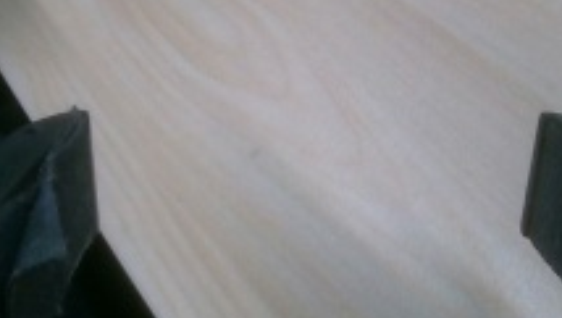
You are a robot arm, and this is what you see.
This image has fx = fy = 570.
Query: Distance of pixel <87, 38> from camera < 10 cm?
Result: Nope
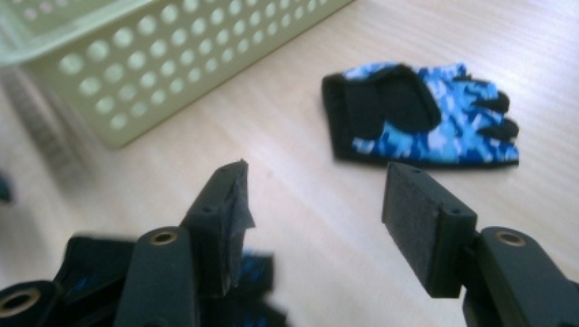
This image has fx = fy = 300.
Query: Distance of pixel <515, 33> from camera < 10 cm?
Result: Nope
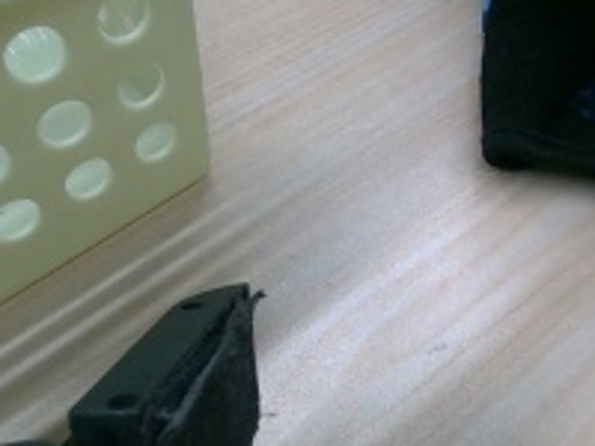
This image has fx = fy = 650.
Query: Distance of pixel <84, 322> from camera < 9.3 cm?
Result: Nope
